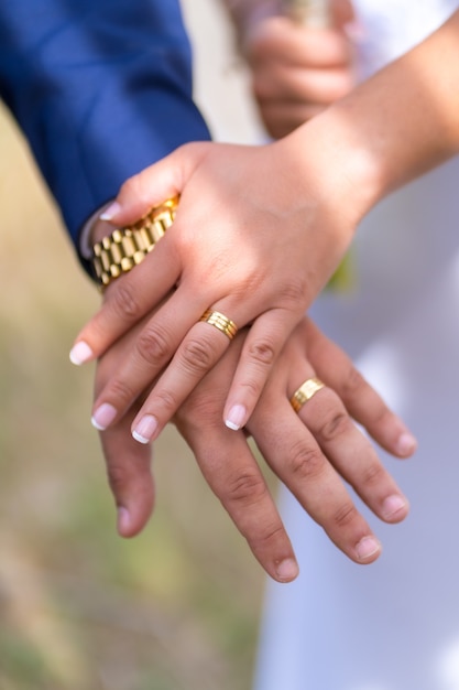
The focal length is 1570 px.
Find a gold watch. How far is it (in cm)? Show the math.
Pixel: (131, 243)
Edge pixels: (94, 276), (178, 197)
Span in pixels = √((178 − 94)² + (276 − 197)²) = 115 px
Actual span ≈ 5.8 cm
Depth = focal length × actual span ÷ span in pixels = 1570 × 5.8 ÷ 115 = 79.2 cm
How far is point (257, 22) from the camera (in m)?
0.933
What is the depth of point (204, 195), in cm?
76.4
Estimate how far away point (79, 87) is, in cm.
83.4
